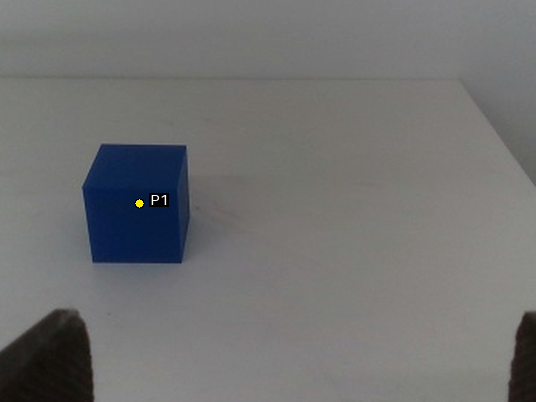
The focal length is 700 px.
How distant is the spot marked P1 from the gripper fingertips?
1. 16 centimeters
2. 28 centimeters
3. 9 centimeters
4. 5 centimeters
2

